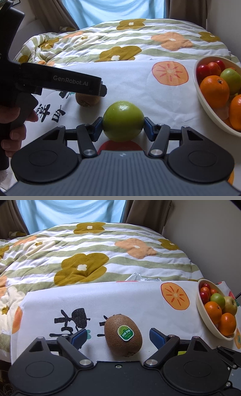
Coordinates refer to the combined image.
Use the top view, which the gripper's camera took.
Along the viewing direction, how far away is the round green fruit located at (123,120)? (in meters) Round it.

Approx. 0.11 m.

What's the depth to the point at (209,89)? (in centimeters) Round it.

Approx. 13 cm.

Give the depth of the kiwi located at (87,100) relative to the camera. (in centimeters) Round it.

Approx. 19 cm.

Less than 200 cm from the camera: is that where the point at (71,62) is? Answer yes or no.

Yes.

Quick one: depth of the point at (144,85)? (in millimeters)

Approx. 215 mm.

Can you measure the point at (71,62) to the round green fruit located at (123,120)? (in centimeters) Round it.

Approx. 72 cm.

